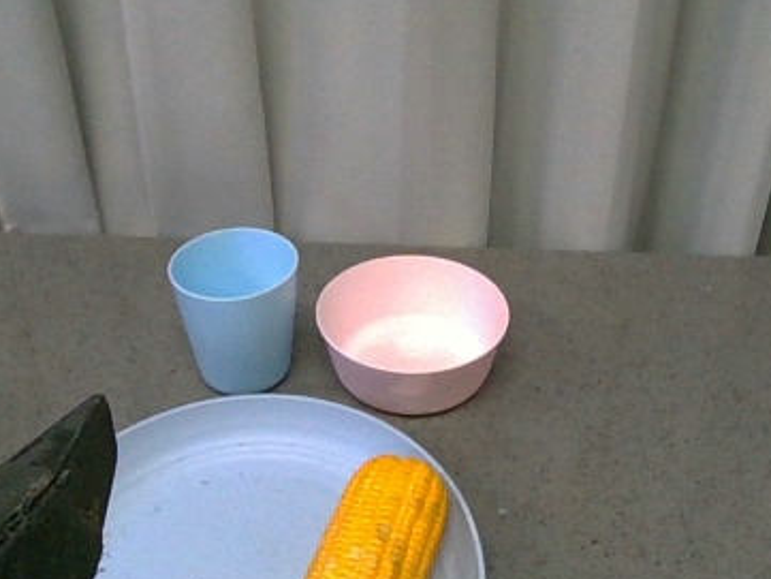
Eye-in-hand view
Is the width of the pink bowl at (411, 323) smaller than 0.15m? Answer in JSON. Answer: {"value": true}
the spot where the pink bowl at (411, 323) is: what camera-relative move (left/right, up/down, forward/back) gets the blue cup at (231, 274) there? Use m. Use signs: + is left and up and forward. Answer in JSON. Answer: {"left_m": -0.117, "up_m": -0.036, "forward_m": 0.037}
